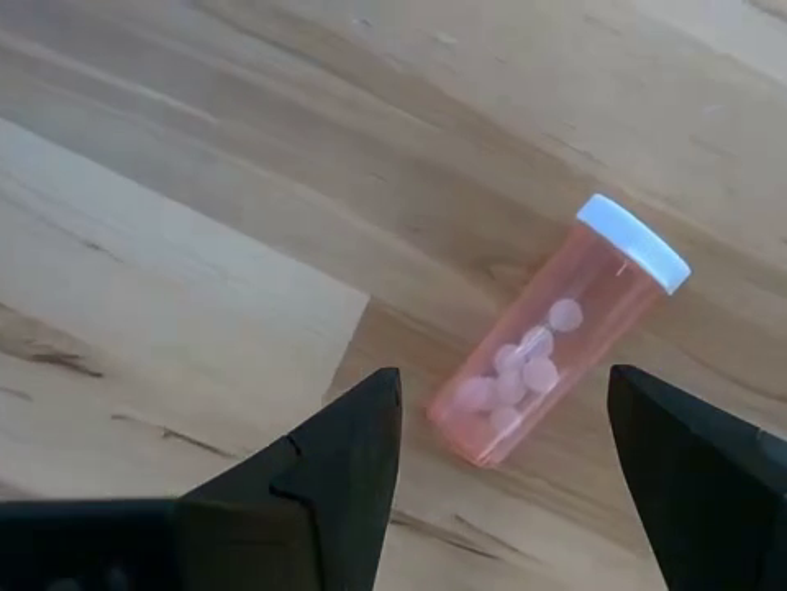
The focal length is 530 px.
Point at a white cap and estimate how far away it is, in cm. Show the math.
Position in the image: (610, 220)
Edge pixels: (587, 202), (683, 280)
Size in the image = sqrt((683 - 587)^2 + (280 - 202)^2) = 124 px
Actual size: about 2.9 cm
Depth = focal length * actual size / size in the image = 530 * 2.9 / 124 = 12.4 cm
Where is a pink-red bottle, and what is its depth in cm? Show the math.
Position in the image: (614, 270)
Edge pixels: (443, 434), (648, 228)
Size in the image = sqrt((648 - 443)^2 + (434 - 228)^2) = 291 px
Actual size: about 7.2 cm
Depth = focal length * actual size / size in the image = 530 * 7.2 / 291 = 13.1 cm
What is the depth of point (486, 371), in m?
0.137
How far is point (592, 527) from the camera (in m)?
0.143
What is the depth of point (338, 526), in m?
0.067
